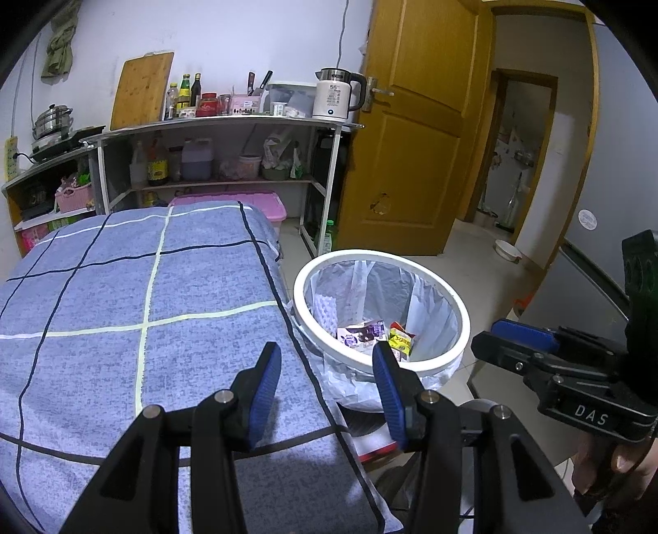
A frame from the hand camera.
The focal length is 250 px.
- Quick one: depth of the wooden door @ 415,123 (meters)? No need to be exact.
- Maybe 1.05 meters.
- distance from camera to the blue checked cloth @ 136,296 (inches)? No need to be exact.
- The depth is 10 inches.
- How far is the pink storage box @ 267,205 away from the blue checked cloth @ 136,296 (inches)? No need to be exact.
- Roughly 35 inches.
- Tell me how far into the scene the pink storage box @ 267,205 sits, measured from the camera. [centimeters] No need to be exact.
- Around 107 centimeters.
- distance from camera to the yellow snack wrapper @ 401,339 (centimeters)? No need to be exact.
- It's 38 centimeters away.
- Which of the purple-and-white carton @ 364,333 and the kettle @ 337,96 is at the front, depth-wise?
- The purple-and-white carton is closer.
